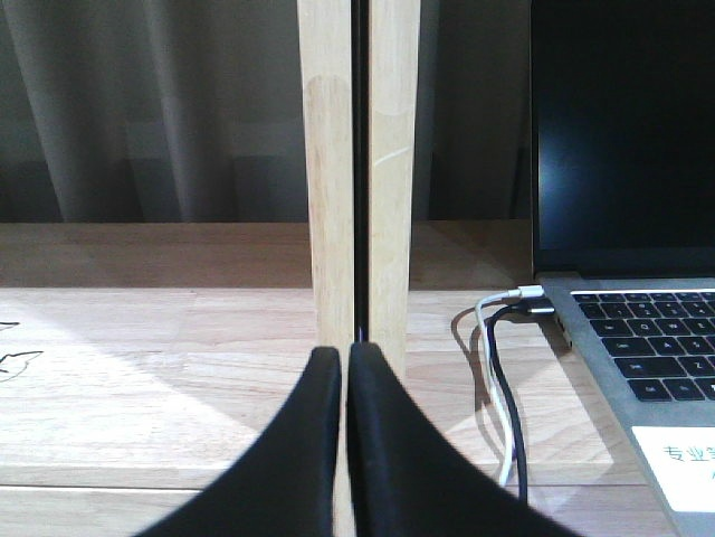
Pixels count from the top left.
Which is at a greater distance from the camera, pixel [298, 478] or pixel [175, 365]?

pixel [175, 365]

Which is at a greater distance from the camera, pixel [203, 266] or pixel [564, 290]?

pixel [203, 266]

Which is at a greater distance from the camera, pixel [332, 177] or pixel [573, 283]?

pixel [573, 283]

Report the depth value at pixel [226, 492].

roughly 6.7 cm

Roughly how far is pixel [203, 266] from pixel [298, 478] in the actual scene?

roughly 42.7 cm

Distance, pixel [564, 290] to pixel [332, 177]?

roughly 26.7 cm

